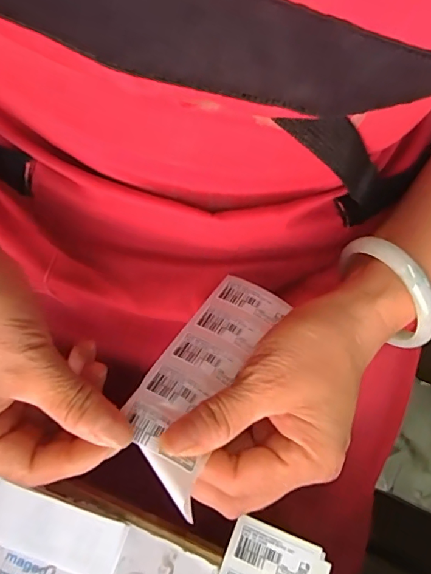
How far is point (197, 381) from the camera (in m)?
0.26
